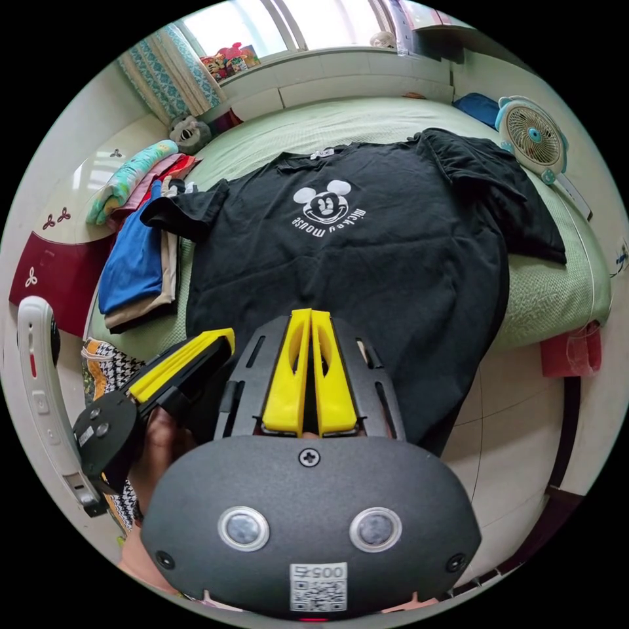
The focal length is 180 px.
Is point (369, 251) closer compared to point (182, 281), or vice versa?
point (369, 251)

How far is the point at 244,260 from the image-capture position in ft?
0.985

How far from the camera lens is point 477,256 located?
19.6 centimetres

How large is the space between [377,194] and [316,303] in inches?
9.27

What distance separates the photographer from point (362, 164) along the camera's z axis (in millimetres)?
312

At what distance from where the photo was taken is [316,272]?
0.253 m

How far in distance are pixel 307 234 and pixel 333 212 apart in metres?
0.065

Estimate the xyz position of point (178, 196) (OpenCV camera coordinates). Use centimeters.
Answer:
(-32.1, -28.3, 29.6)

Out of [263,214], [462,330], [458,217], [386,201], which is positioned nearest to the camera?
[462,330]

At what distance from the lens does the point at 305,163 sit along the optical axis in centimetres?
36.0

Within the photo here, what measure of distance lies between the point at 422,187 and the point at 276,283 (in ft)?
1.045

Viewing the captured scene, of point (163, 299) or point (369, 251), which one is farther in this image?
point (163, 299)

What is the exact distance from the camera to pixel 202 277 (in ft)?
1.050

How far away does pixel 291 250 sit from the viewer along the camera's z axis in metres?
0.279

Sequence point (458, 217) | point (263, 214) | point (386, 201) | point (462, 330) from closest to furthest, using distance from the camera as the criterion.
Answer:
point (462, 330)
point (458, 217)
point (386, 201)
point (263, 214)

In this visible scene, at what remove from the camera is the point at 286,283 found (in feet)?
0.868

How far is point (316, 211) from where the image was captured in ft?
0.976

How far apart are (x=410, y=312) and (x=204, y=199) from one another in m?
0.499

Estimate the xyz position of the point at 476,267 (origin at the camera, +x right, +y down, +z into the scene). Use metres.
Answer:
(0.222, -0.072, 0.194)

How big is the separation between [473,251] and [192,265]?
51.6cm

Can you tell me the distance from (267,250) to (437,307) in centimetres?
27.1

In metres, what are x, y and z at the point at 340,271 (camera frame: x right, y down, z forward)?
(0.032, -0.065, 0.247)

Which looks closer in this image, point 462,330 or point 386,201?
point 462,330
